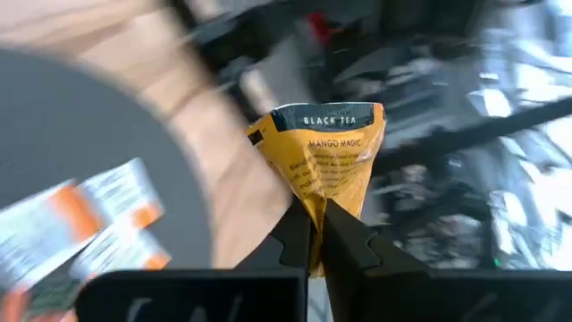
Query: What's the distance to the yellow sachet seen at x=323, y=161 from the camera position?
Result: about 10.2cm
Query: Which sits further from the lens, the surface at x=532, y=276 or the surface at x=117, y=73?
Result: the surface at x=117, y=73
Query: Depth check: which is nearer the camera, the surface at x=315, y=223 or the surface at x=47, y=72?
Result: the surface at x=315, y=223
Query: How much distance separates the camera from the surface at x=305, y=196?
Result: about 9.9cm
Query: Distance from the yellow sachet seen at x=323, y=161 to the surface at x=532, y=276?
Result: about 7.1cm
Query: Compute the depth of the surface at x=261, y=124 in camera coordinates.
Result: about 9.7cm
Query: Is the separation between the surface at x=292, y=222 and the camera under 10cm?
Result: yes
